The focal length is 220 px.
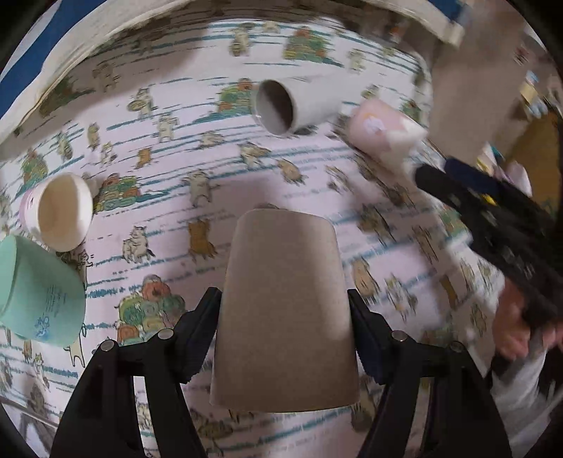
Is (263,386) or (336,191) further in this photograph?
(336,191)

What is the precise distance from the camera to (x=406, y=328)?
16.5 centimetres

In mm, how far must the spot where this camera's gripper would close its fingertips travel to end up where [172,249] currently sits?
109

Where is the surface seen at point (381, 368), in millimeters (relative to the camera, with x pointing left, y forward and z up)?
(-37, 62, -48)

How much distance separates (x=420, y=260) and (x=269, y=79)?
274 mm

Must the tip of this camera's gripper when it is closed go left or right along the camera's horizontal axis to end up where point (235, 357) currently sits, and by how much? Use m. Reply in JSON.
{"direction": "left", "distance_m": 0.017}

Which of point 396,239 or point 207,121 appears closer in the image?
point 396,239

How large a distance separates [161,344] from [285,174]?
0.690 feet

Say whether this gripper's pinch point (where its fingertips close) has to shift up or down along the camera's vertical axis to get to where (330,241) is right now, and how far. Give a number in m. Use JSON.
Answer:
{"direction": "up", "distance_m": 0.032}

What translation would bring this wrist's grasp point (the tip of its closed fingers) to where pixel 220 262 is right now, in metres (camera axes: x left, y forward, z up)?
(0.050, 0.047, 0.012)

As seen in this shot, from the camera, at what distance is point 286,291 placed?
93 mm

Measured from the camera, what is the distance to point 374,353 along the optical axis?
0.07m

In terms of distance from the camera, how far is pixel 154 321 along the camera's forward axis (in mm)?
144

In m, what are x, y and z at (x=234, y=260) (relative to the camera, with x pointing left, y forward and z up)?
(0.022, 0.103, -0.012)

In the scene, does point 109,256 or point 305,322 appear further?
point 109,256

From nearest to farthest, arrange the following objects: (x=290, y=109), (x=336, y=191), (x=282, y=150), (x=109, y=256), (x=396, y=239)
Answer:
(x=109, y=256)
(x=396, y=239)
(x=336, y=191)
(x=282, y=150)
(x=290, y=109)

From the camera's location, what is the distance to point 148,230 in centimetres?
18.1

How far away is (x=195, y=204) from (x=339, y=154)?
194 millimetres

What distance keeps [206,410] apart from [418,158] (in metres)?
0.45

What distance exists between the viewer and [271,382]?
0.07 metres

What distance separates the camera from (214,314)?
0.09m

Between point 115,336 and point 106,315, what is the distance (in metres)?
0.02

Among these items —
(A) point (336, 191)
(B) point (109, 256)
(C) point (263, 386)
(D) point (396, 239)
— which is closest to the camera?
(C) point (263, 386)

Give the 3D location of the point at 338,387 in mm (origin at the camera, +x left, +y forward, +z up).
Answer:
(-23, 68, -60)

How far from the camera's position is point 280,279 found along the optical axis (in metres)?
0.10

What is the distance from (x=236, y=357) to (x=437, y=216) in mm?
306

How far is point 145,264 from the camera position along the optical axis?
0.16m
